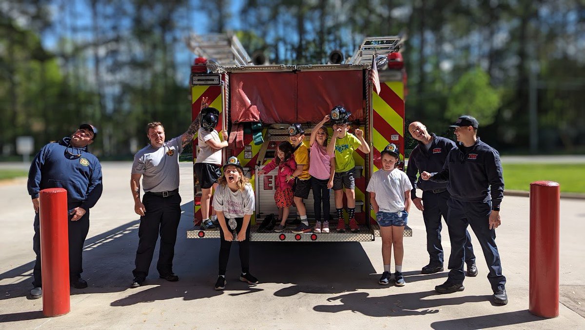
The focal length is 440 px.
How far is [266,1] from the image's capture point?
34500 millimetres

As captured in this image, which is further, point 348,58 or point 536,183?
point 348,58

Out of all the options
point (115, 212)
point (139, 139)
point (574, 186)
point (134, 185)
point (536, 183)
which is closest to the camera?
point (536, 183)

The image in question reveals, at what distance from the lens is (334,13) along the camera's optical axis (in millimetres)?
32406

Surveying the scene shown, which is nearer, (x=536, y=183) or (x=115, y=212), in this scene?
(x=536, y=183)

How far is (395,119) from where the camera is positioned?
5.74 m

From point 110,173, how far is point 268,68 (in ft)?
57.2

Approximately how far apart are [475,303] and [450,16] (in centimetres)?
3741

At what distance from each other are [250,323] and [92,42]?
38250 mm

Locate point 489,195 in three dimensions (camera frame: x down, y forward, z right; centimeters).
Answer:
(34, 474, 213)

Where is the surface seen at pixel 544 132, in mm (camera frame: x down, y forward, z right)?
(-2895, 39031, 22527)

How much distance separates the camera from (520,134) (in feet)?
126

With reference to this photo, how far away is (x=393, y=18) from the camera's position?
34969mm

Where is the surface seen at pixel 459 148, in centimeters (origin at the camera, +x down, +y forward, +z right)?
(-18, 487, 186)

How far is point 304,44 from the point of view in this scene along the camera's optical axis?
1317 centimetres

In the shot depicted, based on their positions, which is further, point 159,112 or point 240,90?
point 159,112

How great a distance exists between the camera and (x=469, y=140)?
186 inches

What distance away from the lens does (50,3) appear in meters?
37.4

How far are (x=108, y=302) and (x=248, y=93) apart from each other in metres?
3.20

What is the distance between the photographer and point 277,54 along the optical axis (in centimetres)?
902

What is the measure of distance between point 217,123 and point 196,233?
56.1 inches

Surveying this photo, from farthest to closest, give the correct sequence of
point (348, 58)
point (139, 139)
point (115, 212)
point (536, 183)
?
point (139, 139) → point (115, 212) → point (348, 58) → point (536, 183)

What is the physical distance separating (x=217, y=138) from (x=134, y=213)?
595 cm
